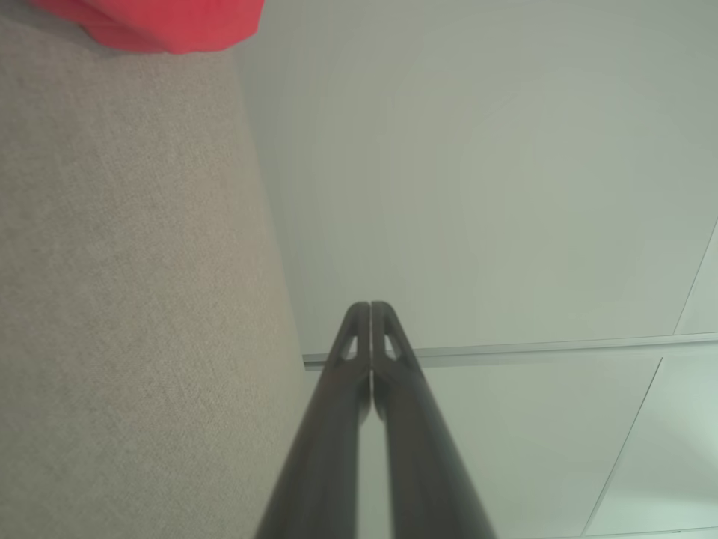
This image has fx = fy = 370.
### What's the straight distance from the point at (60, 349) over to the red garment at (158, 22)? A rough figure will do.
146 mm

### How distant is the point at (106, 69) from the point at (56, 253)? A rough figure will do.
97 mm

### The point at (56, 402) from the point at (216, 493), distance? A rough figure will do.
163 mm

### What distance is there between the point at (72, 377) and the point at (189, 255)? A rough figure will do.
106 mm

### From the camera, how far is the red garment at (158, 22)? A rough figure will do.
155 mm

